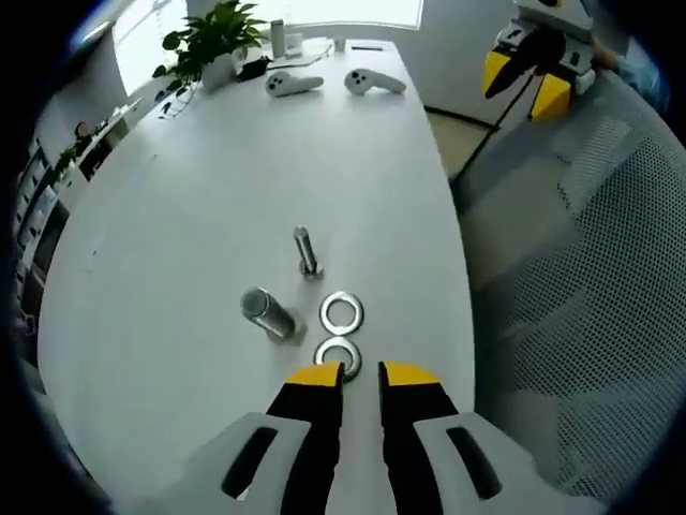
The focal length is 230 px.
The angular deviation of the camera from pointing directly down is 29 degrees.
